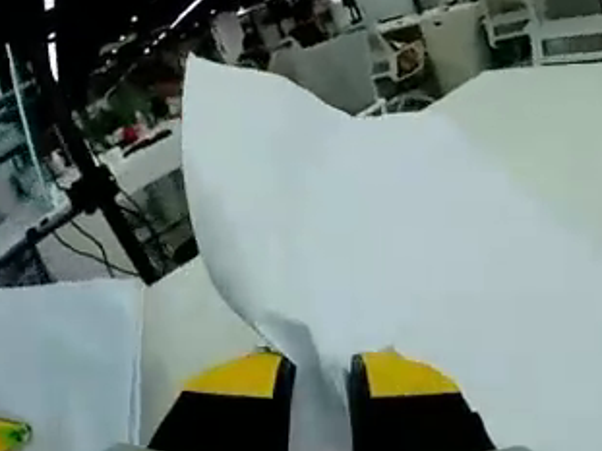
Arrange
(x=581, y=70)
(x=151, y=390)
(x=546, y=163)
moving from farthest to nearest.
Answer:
(x=581, y=70), (x=546, y=163), (x=151, y=390)

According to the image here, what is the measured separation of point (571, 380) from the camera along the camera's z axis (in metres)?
0.186

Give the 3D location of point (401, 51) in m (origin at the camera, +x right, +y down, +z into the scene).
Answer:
(0.805, -1.384, 2.973)

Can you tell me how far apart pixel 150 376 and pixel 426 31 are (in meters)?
3.502

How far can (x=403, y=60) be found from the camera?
3041 millimetres

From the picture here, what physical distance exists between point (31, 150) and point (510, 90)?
0.814 meters

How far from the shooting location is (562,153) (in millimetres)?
403

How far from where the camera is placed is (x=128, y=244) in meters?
0.751

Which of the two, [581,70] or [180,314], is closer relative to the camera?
[180,314]

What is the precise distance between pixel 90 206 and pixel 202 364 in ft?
1.478

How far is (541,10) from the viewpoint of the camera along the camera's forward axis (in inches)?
62.08

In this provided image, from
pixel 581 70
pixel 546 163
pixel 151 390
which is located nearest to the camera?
pixel 151 390

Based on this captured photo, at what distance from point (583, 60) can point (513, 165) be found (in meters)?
1.679

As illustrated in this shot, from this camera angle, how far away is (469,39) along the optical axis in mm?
3005

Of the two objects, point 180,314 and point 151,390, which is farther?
point 180,314

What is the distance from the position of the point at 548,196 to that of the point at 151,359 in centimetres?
42.7

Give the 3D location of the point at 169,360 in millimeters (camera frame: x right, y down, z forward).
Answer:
(-127, 133, 365)

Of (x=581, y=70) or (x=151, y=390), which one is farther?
(x=581, y=70)

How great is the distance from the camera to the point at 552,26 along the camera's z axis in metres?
1.555

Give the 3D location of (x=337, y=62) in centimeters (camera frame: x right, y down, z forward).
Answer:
(17.7, -79.0, 186.6)

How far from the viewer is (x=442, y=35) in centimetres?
301.3

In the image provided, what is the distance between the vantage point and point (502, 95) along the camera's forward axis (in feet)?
2.156

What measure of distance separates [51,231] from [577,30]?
6.965 ft
